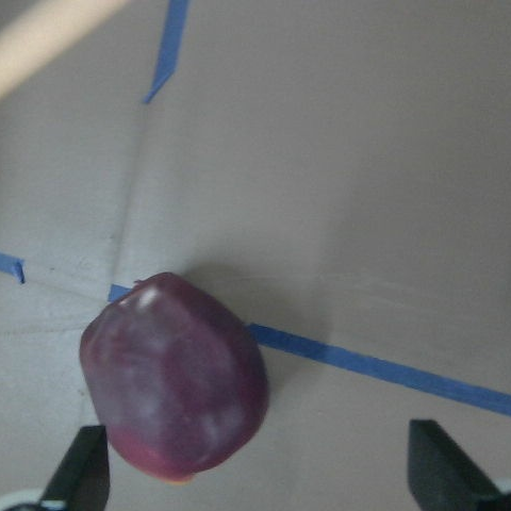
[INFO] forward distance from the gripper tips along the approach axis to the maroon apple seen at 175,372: 2.0 in
